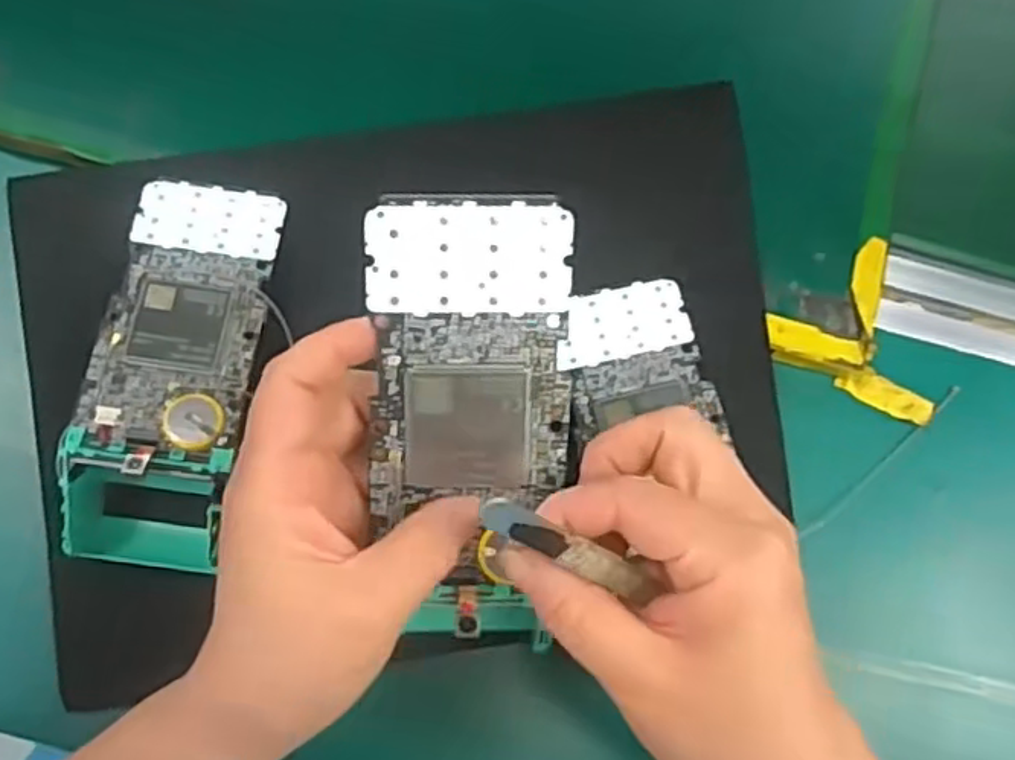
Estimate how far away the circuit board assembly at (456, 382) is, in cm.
28.6
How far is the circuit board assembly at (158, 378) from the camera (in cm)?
37.9
